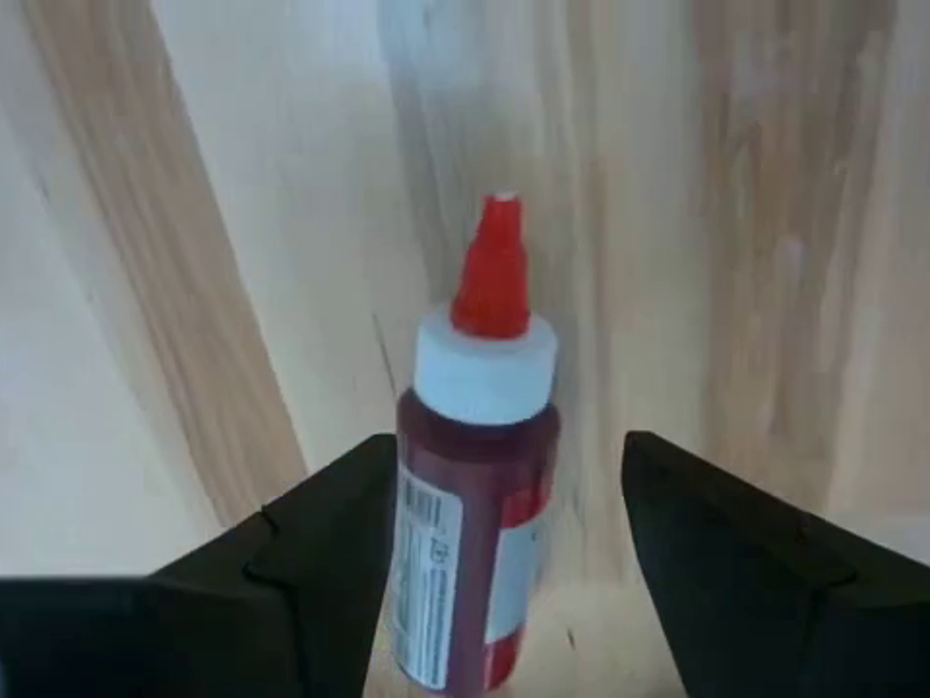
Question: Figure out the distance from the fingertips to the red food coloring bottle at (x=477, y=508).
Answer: The fingertips are 1.0 cm from the red food coloring bottle at (x=477, y=508).

